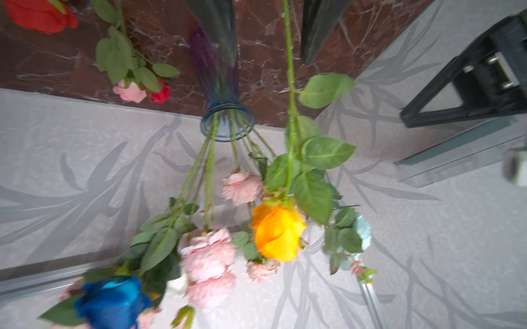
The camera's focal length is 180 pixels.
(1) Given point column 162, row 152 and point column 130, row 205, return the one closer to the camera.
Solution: point column 130, row 205
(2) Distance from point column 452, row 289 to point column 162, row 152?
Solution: 90.6 cm
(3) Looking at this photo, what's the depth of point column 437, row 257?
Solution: 54.9 cm
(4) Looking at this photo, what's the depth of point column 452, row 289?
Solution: 52.0 cm
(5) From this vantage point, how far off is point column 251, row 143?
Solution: 36.7 cm
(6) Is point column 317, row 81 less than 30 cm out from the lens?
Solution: yes
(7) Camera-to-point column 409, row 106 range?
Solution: 18.9 cm
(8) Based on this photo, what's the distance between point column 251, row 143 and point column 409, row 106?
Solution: 25.2 cm
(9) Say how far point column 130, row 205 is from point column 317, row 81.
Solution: 50.2 cm
